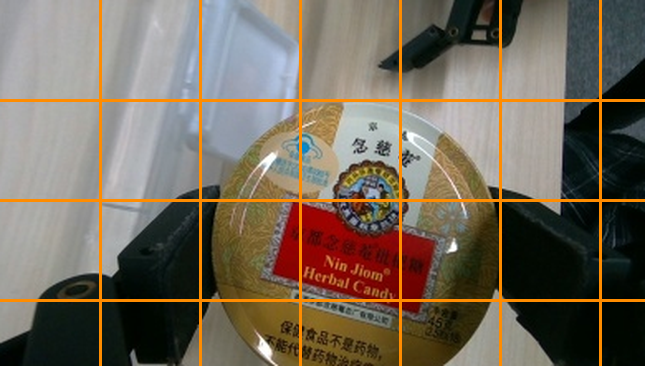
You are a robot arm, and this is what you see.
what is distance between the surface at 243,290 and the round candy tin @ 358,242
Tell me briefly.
The distance is about 28 mm.
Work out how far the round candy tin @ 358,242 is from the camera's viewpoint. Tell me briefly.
80 mm from the camera.
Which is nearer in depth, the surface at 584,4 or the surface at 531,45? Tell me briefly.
The surface at 531,45 is closer.
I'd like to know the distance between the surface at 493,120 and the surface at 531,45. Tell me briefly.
The distance is about 64 mm.
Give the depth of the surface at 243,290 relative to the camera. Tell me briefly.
Roughly 80 mm.
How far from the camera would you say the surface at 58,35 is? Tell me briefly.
The depth is 232 mm.
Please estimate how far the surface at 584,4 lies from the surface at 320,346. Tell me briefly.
approx 1335 mm
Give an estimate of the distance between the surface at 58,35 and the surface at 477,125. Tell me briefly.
281 mm
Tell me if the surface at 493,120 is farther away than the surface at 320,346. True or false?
true
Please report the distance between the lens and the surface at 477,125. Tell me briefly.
The camera is 240 mm from the surface at 477,125.
